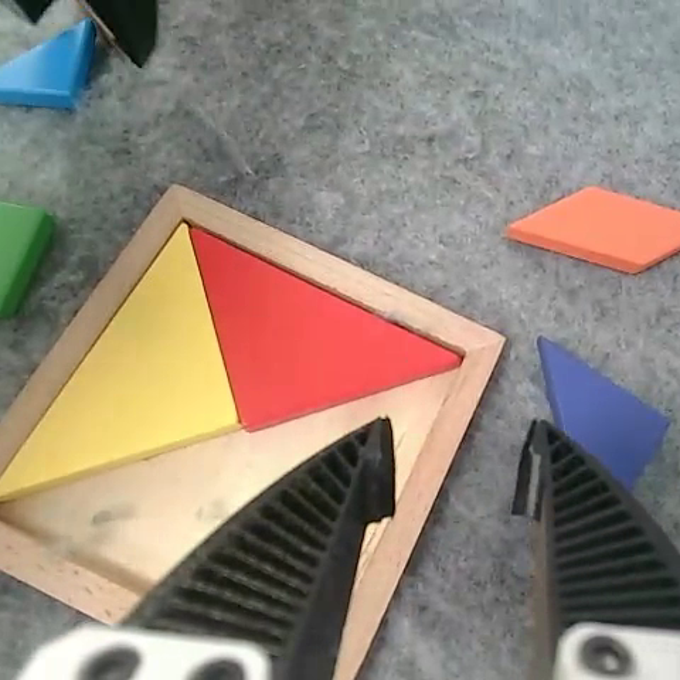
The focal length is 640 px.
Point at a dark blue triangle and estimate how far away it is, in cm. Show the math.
Location: (611, 424)
Edges: (545, 380), (653, 457)
Size in pixels = √((653 − 545)² + (457 − 380)²) = 133 px
Actual size ≈ 4.0 cm
Depth = focal length × actual size / size in pixels = 640 × 4.0 / 133 = 19.2 cm
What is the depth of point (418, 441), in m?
0.202
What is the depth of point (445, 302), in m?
0.220
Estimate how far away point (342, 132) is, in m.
0.238
